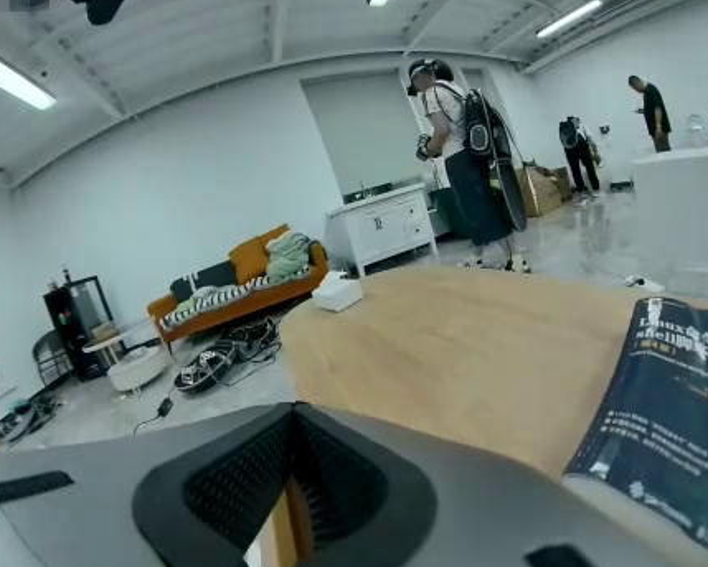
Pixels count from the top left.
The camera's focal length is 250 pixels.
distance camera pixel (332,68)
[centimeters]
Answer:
From the viewpoint of this photo, pixel (332,68) is 256.5 centimeters away.
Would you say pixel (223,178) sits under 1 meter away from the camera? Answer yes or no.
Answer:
No.
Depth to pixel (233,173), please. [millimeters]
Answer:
From the viewpoint of this photo, pixel (233,173) is 2351 millimeters away.
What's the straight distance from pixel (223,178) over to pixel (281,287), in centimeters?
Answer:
The vector from pixel (223,178) to pixel (281,287) has a length of 142.5 centimeters.
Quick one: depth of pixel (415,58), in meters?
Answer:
Measured from the camera, pixel (415,58) is 2.934 meters away.
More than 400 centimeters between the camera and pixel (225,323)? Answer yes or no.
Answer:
No.
